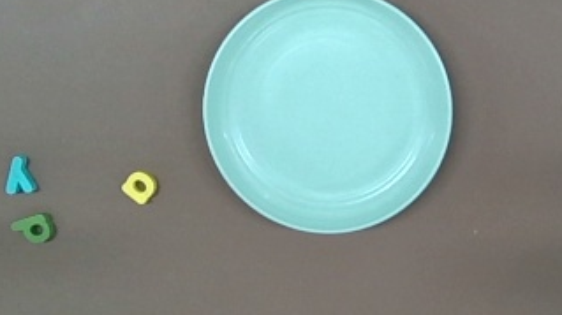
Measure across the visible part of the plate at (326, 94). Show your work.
Physical span ≈ 19.8 cm
Edges: (203, 110), (451, 110)
Apparent span = 451 - 203 = 248 px
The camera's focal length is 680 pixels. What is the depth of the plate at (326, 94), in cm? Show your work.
Distance = focal length * physical span / apparent span = 680 * 19.8 / 248 = 54.3 cm
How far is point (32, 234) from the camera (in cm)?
59.2
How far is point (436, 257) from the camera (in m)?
0.590
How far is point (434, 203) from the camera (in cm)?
58.1
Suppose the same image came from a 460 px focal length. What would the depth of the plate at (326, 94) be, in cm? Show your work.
Distance = focal length * physical span / apparent span = 460 * 19.8 / 248 = 36.7 cm
